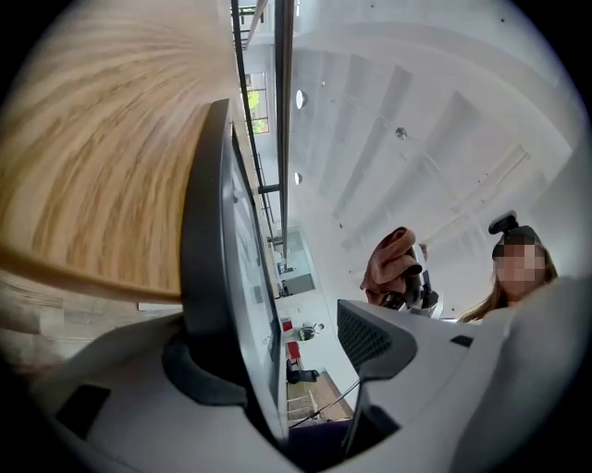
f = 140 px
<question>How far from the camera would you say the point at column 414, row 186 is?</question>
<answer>I'd say 94.1 in.</answer>
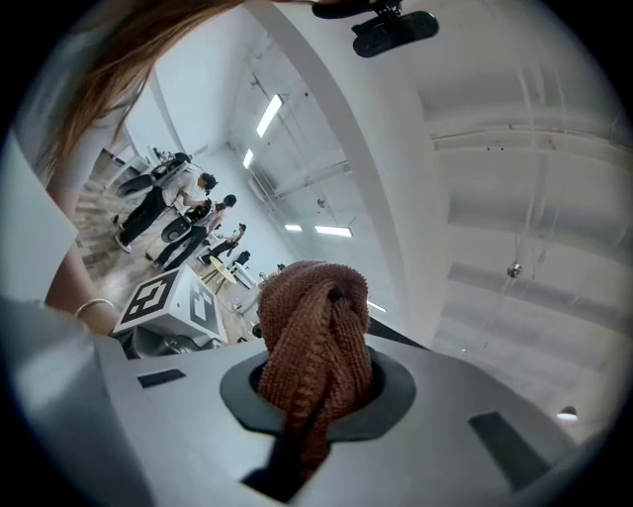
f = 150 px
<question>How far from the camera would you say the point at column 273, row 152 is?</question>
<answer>I'd say 149.0 in.</answer>
